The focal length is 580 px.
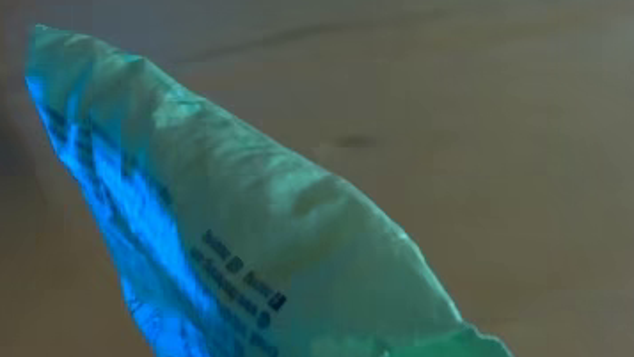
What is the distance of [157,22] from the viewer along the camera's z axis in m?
0.208

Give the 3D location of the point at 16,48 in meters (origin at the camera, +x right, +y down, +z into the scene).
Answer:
(-0.110, -0.048, 0.208)

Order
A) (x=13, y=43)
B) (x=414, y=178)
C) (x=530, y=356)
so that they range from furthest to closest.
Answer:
(x=530, y=356), (x=414, y=178), (x=13, y=43)

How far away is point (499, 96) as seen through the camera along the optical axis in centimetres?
22.8

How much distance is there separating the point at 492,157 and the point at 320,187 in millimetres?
171

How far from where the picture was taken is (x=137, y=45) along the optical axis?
0.211m

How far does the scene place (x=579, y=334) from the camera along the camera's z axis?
0.280 metres

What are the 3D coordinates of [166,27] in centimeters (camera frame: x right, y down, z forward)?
(-5.6, -5.6, 20.9)

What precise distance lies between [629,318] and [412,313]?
0.828 ft

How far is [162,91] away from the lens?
0.351ft

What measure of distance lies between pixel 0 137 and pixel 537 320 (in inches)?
9.70

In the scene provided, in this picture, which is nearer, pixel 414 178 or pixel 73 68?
pixel 73 68

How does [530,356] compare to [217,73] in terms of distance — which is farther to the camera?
[530,356]

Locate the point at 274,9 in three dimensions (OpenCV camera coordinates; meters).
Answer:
(-0.016, -0.062, 0.209)

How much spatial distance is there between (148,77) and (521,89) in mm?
162

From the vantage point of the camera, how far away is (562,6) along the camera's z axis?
21.3 cm

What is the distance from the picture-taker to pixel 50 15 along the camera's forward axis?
20.5cm

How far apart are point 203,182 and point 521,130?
0.180 m

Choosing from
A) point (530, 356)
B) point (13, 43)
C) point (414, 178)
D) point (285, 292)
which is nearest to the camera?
point (285, 292)

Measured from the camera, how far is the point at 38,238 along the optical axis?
0.786 feet

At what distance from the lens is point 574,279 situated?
26.6cm

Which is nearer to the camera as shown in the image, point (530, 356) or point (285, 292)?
point (285, 292)

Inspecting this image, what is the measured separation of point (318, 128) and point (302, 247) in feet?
0.509
